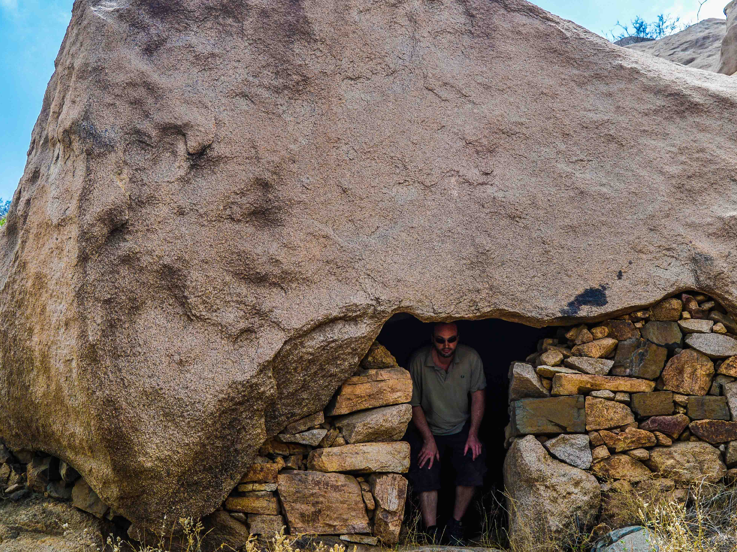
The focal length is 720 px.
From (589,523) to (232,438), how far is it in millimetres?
2078

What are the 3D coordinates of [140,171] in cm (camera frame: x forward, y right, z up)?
(405, -122, 57)

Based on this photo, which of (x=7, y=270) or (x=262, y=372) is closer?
(x=262, y=372)

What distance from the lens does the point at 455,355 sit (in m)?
4.98

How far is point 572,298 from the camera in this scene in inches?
162

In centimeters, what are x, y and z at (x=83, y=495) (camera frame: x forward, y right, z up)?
(444, -165, -128)

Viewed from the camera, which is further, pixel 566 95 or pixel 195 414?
pixel 566 95

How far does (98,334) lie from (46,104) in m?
2.23

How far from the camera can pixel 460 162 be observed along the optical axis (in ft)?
14.2

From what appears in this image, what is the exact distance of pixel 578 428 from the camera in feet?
13.8

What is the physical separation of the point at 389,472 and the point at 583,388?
1.26m

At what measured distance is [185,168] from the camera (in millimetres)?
4091

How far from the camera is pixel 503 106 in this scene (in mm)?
4489

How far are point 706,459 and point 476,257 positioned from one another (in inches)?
72.3

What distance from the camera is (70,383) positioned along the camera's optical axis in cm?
381

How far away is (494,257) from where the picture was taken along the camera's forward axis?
4.15m

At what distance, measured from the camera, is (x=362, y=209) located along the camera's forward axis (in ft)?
13.8

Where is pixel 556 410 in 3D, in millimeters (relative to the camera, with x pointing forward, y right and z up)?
(4234, 1130, -807)

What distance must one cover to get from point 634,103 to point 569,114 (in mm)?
456

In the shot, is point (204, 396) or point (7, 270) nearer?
point (204, 396)

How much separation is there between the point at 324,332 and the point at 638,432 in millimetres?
1969
